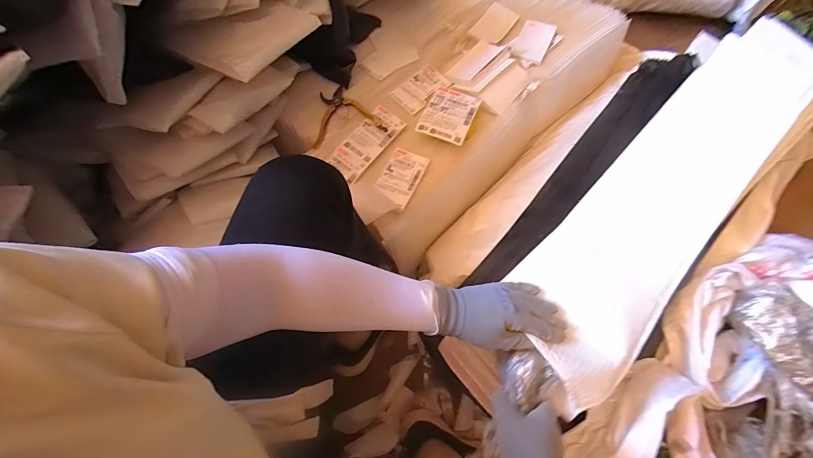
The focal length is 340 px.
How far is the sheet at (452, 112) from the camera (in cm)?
71.4
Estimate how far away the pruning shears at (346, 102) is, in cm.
73.3
